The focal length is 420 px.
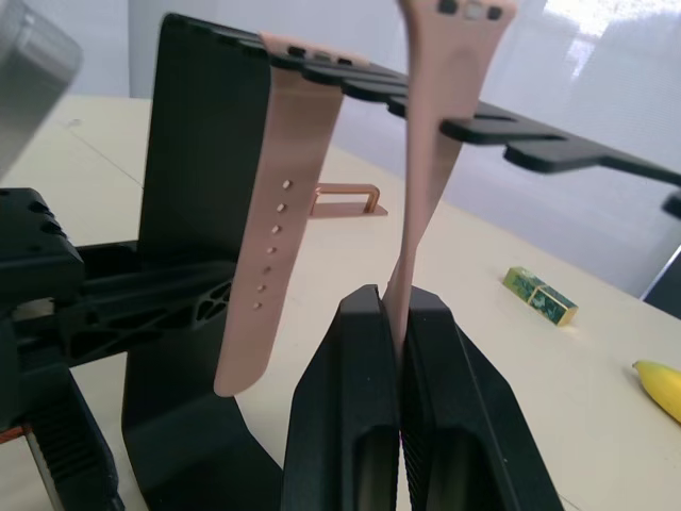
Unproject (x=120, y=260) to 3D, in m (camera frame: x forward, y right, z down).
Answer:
(0.120, -0.063, 0.002)

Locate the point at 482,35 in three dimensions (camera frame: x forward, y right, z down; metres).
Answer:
(0.061, 0.021, -0.032)

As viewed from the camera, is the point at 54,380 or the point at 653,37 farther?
the point at 653,37

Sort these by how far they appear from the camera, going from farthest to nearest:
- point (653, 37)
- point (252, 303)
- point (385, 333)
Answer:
point (653, 37) > point (252, 303) > point (385, 333)

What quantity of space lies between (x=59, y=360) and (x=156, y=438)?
0.092 metres

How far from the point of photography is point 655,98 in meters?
0.601

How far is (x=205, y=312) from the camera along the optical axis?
125 mm

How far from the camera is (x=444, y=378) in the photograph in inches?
2.47

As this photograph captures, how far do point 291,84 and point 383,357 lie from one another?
0.062 metres

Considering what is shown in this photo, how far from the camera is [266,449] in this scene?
19.7 cm

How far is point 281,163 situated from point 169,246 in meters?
0.043

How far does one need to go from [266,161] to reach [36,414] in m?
0.082

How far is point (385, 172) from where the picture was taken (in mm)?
682

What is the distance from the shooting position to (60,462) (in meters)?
0.099

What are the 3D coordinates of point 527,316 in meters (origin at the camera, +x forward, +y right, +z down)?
(0.401, 0.180, 0.061)

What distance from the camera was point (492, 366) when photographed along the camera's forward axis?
0.068 m

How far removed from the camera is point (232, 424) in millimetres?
193

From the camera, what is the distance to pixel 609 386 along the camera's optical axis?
0.335 m

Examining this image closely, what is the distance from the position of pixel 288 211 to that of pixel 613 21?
72.7 centimetres

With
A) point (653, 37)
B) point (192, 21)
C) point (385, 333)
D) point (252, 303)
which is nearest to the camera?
point (385, 333)

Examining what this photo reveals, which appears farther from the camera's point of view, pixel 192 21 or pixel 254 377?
pixel 254 377

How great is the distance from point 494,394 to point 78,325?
0.094 m
